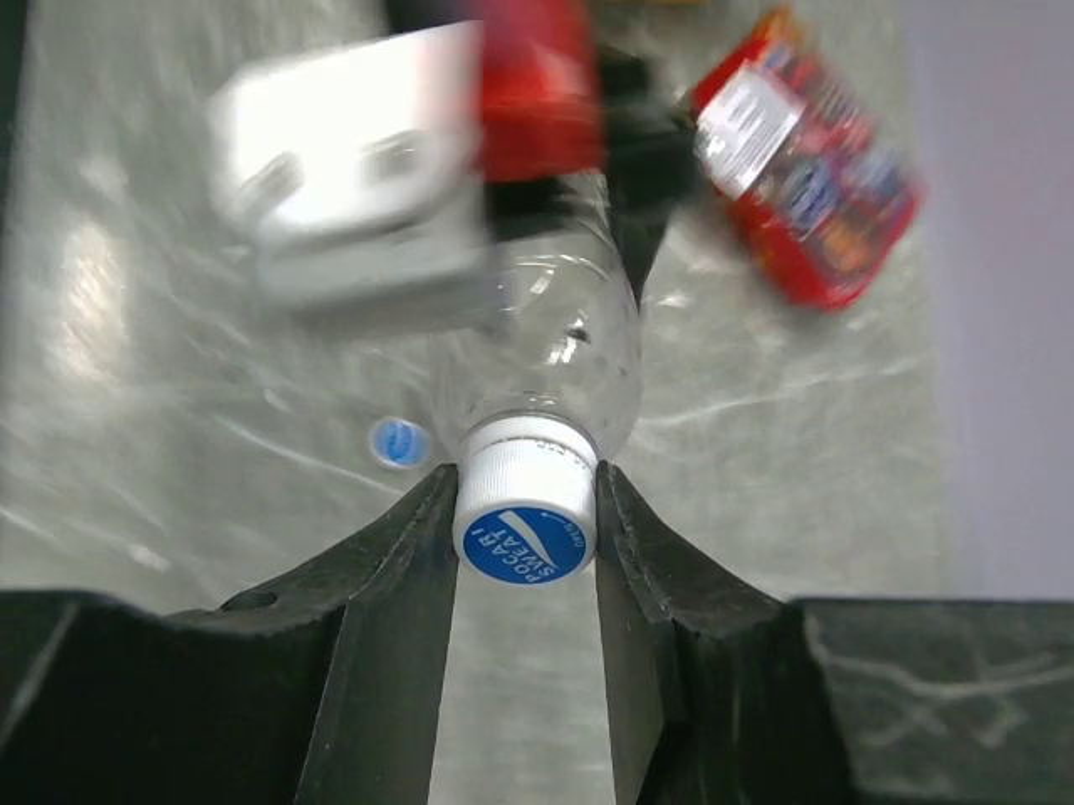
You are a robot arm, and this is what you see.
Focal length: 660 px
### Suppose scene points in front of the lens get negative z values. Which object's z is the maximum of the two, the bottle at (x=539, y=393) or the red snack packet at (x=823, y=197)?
the bottle

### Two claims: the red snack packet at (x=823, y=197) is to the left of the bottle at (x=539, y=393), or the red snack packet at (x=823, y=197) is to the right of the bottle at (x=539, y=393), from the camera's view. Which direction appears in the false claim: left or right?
left

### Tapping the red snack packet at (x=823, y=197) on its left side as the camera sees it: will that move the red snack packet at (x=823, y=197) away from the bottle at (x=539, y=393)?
yes

